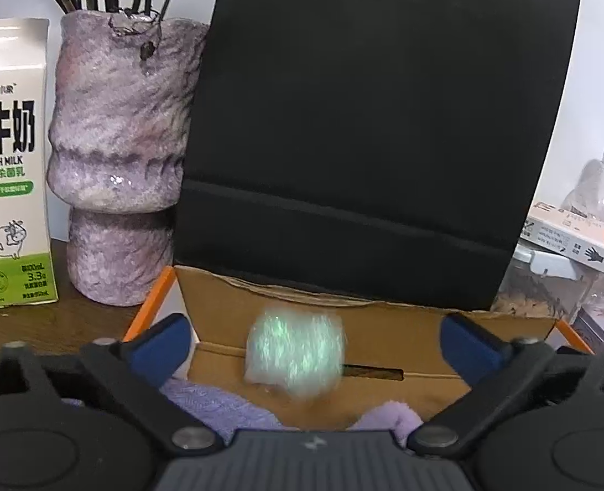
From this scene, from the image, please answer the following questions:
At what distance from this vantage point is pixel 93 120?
0.830 feet

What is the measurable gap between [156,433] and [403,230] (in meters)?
0.248

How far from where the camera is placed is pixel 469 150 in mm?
259

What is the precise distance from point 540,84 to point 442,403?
0.250 meters

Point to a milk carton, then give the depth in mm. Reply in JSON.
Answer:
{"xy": [8, 167], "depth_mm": 246}

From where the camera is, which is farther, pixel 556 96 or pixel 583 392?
pixel 556 96

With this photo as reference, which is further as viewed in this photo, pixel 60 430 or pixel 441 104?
pixel 441 104

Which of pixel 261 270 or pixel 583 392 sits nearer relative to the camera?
pixel 583 392

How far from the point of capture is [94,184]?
27.1 cm

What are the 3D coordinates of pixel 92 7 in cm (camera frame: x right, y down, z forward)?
(-15.2, -16.6, 23.1)

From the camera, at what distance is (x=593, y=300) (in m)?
0.369

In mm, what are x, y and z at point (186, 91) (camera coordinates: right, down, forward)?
(-85, -111, 277)

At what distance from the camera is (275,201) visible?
28.7 cm

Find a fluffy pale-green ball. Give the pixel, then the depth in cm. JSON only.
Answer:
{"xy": [295, 355], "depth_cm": 27.5}

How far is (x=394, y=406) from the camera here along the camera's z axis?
21.2 cm

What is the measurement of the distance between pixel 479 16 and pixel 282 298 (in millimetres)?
239

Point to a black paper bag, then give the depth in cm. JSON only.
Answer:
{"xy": [374, 112], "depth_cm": 25.9}

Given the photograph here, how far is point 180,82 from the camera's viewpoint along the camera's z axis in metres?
0.269

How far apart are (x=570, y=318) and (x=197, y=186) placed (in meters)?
0.353

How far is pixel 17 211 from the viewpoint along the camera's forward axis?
26.4 cm

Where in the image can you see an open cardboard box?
(430, 344)
